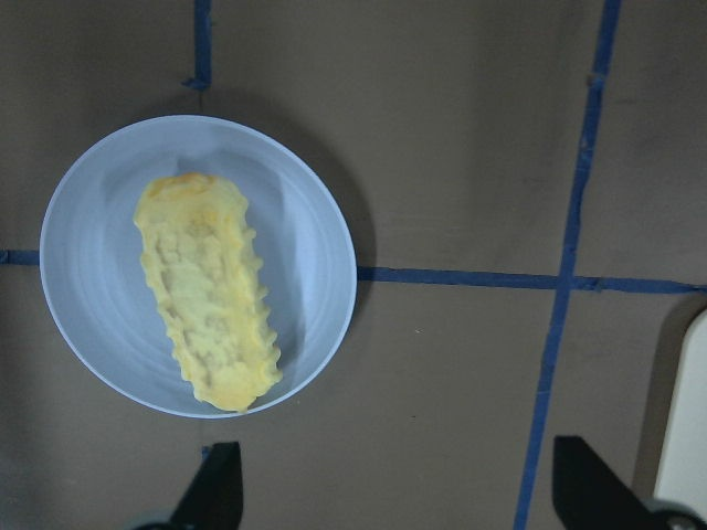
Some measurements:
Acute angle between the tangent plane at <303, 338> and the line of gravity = 49 degrees
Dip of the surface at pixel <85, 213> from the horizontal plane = 38 degrees
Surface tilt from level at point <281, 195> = 7 degrees
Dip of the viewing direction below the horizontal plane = 74 degrees
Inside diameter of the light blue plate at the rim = 7 in
